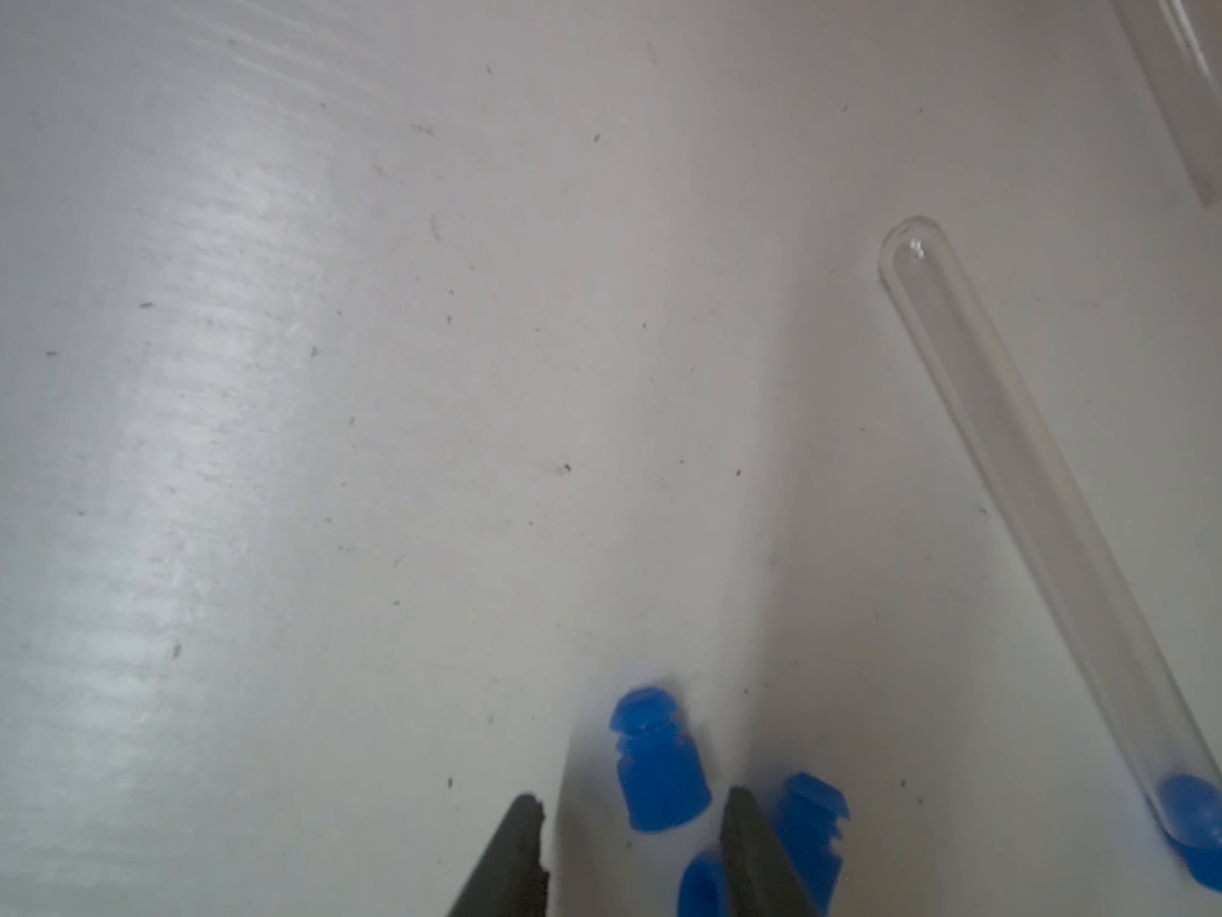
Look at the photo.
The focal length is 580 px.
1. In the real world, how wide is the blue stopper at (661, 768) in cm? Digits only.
1.5
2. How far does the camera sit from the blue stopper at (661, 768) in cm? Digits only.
10.8
